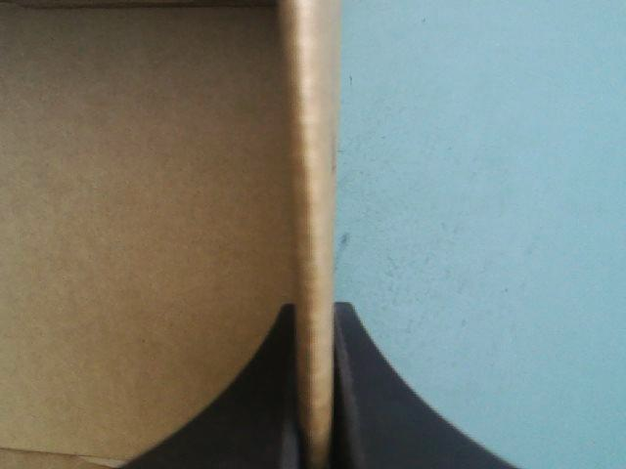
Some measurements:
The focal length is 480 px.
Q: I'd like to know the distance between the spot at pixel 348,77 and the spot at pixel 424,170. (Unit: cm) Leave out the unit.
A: 10.6
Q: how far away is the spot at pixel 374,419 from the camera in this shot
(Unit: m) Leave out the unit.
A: 0.073
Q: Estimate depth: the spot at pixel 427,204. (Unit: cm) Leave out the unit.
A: 40.3
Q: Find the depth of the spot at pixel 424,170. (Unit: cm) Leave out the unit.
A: 41.0
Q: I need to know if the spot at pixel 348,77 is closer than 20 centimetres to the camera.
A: No.
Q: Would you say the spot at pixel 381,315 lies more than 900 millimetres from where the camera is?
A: No.
